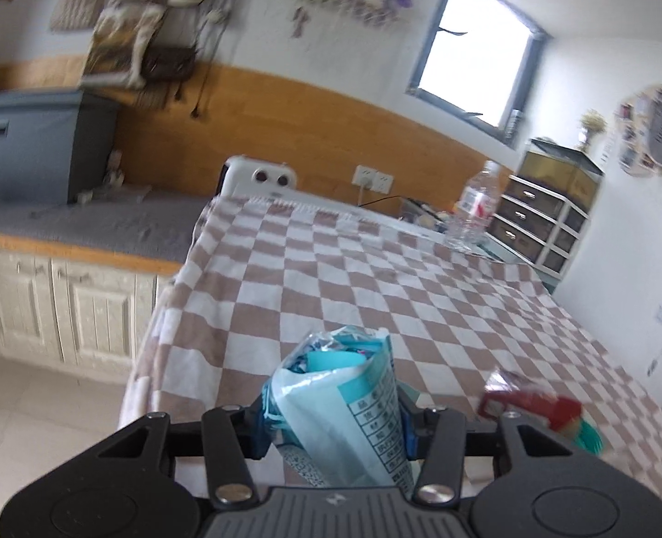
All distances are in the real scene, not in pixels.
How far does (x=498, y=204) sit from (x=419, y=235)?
36.04 inches

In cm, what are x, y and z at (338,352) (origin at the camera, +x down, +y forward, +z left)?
(2.6, 10.6, -0.2)

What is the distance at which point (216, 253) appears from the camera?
348mm

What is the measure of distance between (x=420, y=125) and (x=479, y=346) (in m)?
1.311

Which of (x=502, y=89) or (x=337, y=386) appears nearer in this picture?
(x=337, y=386)

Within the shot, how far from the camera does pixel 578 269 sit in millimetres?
1128

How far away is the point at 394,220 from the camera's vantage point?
87.7cm

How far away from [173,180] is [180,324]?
50.30 inches

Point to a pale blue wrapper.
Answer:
[345,406]

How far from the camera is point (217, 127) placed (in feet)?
4.087

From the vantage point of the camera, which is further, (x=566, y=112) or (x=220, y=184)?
(x=566, y=112)

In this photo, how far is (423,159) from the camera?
4.840ft

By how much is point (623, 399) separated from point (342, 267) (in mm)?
475

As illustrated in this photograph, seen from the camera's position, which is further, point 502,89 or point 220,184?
point 502,89

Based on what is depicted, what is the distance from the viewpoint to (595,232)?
106.9 centimetres

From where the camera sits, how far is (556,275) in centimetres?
117.7

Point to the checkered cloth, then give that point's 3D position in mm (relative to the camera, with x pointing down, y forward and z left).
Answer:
[382, 272], at (5, 461, -69)

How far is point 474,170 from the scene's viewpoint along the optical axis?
1.550 meters

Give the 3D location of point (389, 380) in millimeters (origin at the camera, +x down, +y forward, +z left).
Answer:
(35, 103, -19)
